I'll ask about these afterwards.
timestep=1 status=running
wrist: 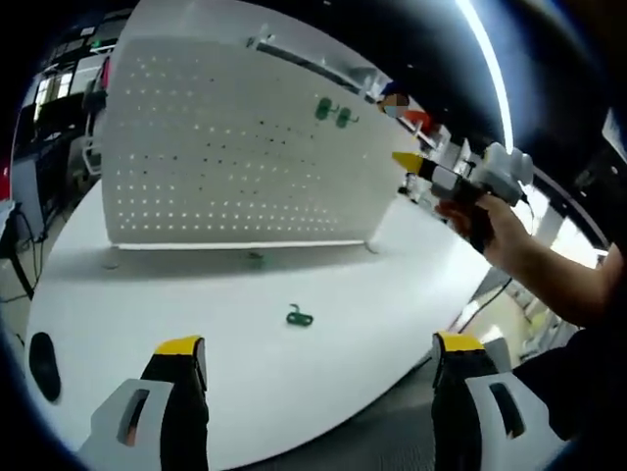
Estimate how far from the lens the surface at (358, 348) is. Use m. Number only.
0.315

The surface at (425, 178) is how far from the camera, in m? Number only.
0.235

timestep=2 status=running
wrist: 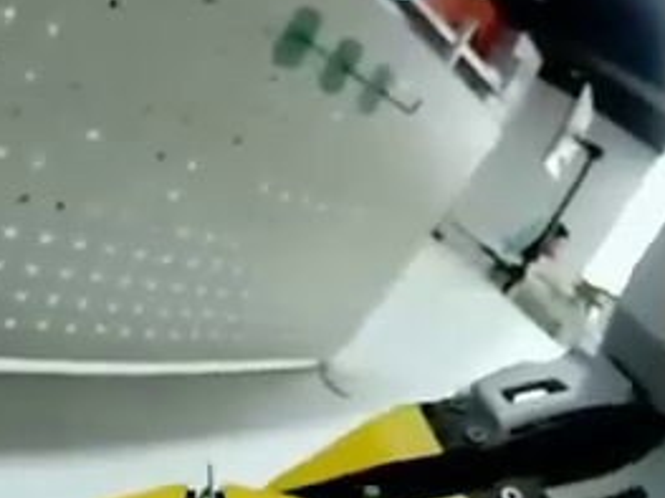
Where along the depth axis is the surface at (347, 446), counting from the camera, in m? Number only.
0.134

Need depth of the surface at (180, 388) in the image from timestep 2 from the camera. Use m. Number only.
0.477

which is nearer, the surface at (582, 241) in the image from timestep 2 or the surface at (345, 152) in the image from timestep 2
surface at (345, 152) in the image from timestep 2

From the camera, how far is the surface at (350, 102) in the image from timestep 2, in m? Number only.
0.415

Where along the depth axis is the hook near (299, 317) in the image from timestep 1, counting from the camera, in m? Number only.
0.315

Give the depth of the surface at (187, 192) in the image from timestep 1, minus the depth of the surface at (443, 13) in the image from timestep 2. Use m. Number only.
-3.611

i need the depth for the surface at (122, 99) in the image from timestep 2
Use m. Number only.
0.287

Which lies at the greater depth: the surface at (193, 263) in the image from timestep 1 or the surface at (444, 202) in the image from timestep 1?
surface at (193, 263) in the image from timestep 1

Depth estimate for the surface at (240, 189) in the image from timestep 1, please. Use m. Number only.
0.350

